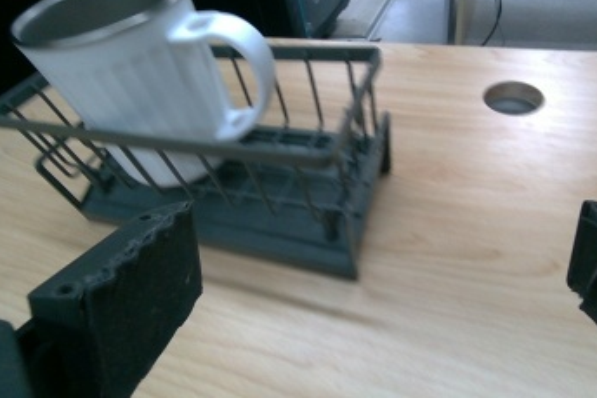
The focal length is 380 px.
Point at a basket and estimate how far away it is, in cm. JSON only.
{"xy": [282, 200], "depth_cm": 24.4}
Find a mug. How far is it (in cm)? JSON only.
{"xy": [113, 37], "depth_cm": 17.3}
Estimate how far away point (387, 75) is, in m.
0.383
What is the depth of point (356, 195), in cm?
23.5
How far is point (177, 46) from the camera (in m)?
0.192
